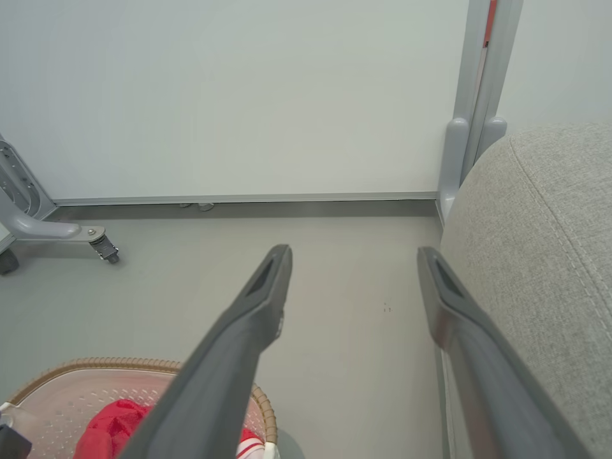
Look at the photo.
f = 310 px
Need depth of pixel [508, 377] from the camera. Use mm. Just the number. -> 58
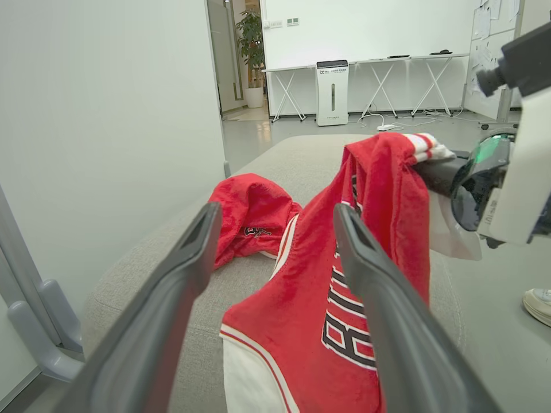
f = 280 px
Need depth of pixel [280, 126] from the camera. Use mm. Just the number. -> 3658
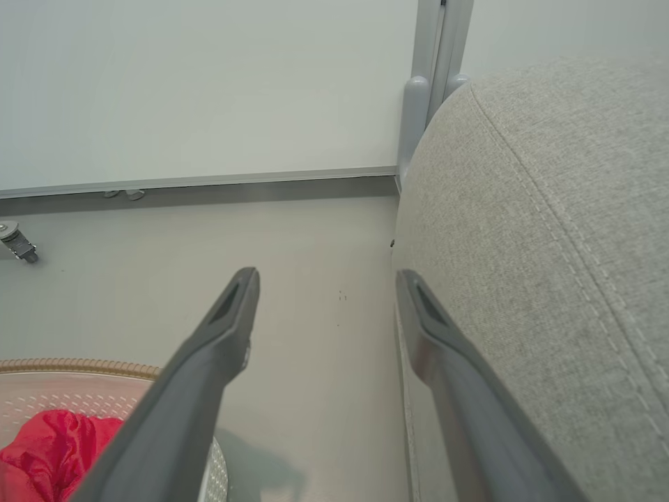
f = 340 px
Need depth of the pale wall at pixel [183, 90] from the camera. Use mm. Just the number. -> 538
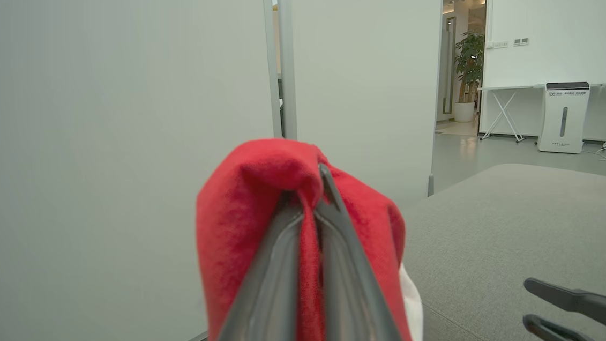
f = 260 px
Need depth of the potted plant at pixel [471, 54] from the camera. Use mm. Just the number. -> 3880
